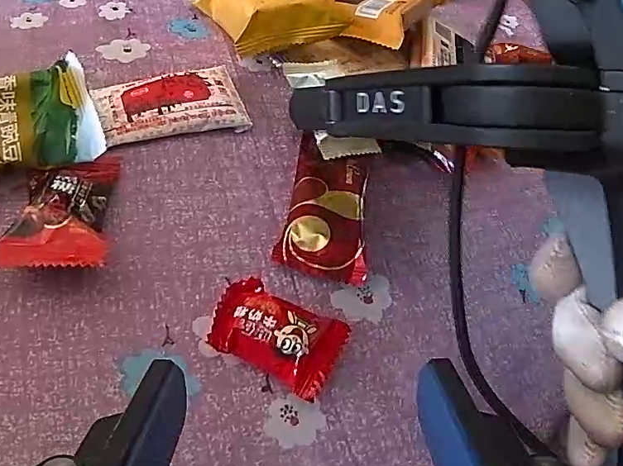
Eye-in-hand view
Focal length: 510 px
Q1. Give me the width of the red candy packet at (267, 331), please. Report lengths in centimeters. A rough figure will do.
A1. 2cm

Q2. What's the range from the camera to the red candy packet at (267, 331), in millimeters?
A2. 156mm

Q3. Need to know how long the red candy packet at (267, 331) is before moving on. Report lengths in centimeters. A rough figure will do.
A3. 4cm

